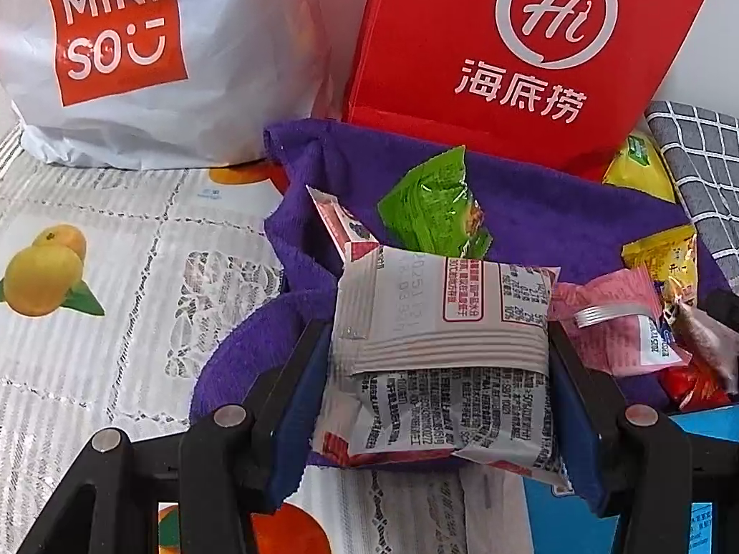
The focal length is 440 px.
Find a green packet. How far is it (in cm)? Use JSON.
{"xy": [432, 210], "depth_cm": 24.5}
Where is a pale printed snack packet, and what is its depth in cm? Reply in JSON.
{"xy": [626, 346], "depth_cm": 21.1}
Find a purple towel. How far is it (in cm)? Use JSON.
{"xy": [543, 216], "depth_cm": 33.9}
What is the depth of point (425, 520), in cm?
16.1
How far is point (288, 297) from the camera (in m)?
0.18
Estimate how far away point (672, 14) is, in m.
0.26
